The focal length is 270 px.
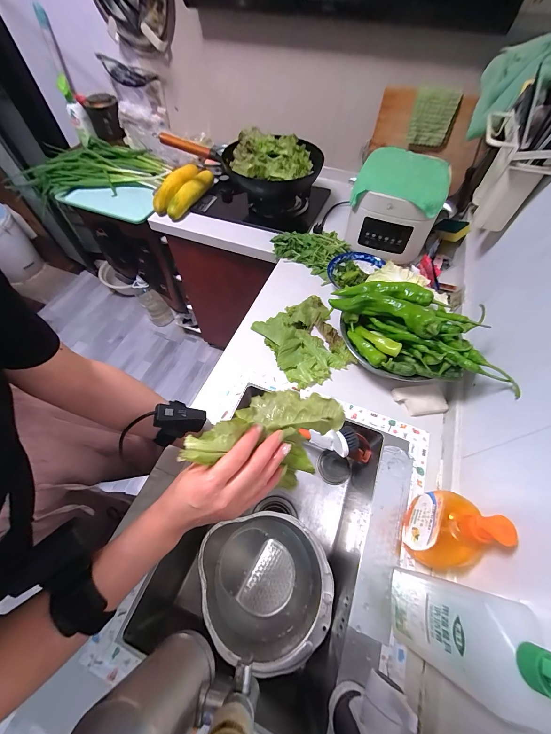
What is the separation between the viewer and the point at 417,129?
80.3 centimetres

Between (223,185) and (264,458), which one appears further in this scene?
(223,185)

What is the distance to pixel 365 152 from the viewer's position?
91.0 centimetres

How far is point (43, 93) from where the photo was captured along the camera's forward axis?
1165mm

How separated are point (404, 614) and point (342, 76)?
3.967 ft

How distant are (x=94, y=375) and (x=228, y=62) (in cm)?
112.7

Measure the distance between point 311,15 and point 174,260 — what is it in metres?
0.783

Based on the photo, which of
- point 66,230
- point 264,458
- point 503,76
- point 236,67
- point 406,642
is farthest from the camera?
point 66,230

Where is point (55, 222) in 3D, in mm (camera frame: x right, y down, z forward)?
(-1248, -818, 1537)

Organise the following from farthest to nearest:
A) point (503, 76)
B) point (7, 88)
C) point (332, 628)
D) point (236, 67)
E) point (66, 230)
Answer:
point (66, 230) > point (7, 88) > point (236, 67) > point (503, 76) > point (332, 628)

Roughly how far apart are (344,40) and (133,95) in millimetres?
789

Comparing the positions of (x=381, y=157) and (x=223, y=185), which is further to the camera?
(x=223, y=185)

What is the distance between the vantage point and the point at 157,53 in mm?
896

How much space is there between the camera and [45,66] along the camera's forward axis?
1.085 metres

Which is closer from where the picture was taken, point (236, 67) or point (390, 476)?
point (390, 476)

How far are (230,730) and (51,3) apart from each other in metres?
1.789

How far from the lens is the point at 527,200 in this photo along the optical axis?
578mm

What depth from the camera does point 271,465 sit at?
295 mm

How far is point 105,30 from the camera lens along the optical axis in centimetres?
89.4

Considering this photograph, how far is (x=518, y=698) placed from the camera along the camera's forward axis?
9.25 inches

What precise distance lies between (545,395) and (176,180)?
1315 millimetres

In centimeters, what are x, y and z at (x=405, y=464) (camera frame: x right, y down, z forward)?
(25.0, 18.9, 52.1)

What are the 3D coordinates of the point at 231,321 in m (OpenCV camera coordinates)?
(-0.209, -0.218, 1.290)
